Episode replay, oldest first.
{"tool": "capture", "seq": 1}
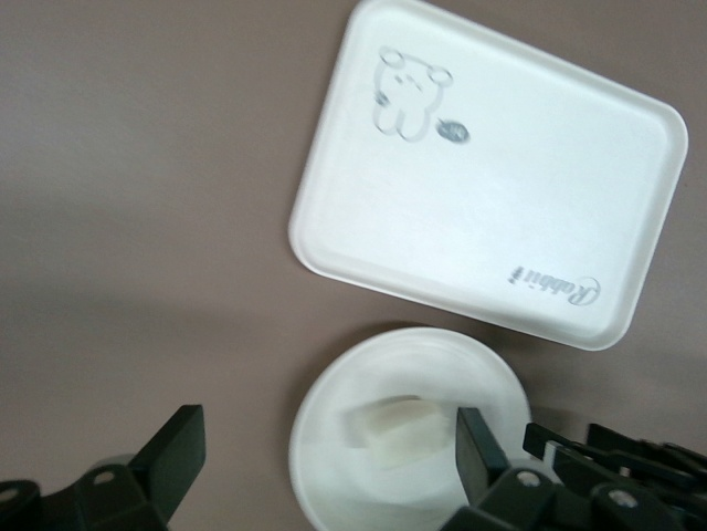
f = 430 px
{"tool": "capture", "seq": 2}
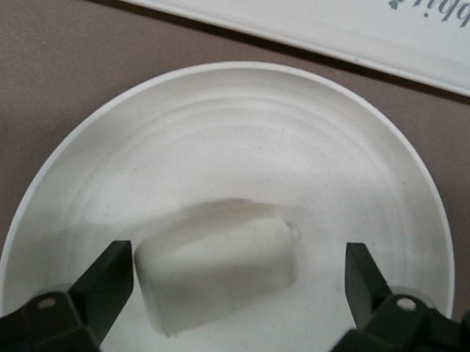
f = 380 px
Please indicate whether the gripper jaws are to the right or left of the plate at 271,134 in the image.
left
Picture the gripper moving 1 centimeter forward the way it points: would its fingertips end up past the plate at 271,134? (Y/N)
N
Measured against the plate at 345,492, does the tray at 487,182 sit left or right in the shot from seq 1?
right
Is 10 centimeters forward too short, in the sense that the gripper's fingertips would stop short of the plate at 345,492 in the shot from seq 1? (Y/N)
Y
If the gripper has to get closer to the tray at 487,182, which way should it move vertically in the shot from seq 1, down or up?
up
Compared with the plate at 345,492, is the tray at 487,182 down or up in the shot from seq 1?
up
